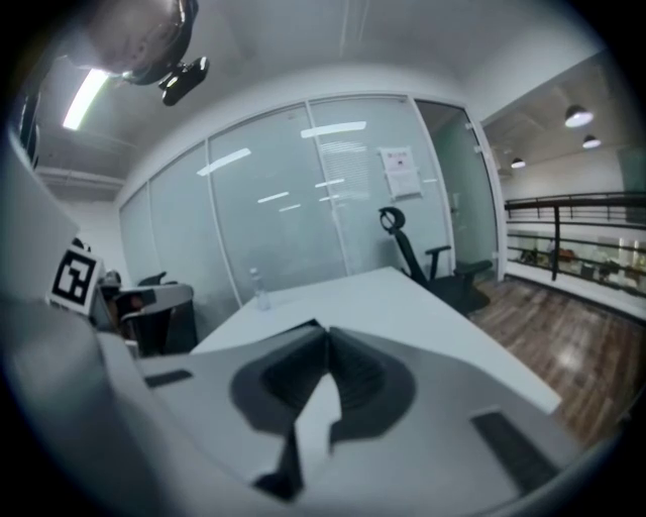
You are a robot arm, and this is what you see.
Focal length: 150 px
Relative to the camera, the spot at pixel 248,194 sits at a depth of one hundred twenty-two centimetres.
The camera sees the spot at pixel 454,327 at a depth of thirty-two centimetres.
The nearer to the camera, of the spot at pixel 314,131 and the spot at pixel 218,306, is the spot at pixel 314,131.
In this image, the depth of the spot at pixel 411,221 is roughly one hundred twenty-five centimetres.
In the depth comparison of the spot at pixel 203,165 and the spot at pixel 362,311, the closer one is the spot at pixel 362,311.
